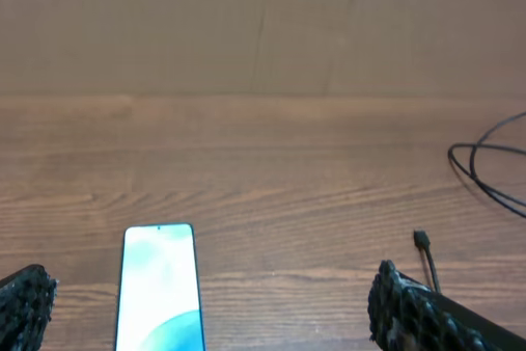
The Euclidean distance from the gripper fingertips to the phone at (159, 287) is 243 millimetres.
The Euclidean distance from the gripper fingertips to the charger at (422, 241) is 375 millimetres.
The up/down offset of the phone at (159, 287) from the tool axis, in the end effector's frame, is 171 millimetres down.
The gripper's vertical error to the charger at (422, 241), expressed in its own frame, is 174 millimetres down.
